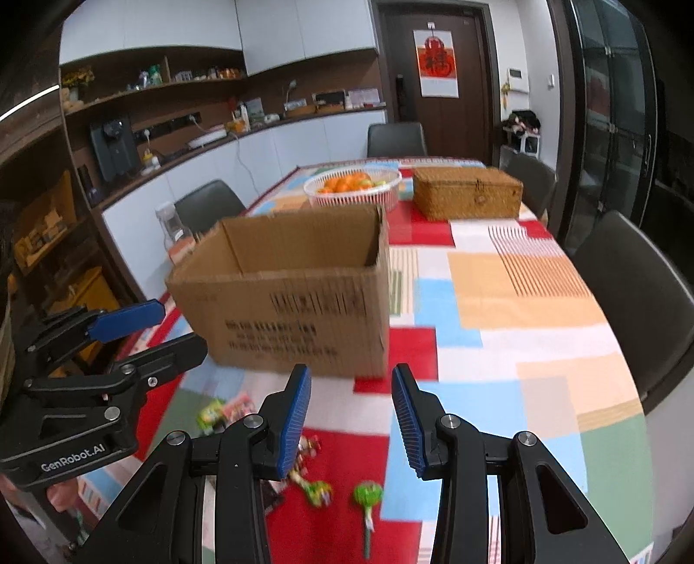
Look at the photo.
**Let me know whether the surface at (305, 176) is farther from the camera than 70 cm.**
yes

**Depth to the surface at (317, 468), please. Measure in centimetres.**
22.5 cm

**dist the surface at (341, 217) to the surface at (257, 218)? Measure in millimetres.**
115 mm

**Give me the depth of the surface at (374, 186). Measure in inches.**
25.5 in

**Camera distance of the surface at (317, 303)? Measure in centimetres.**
22.2 cm

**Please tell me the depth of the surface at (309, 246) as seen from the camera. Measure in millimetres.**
354 mm

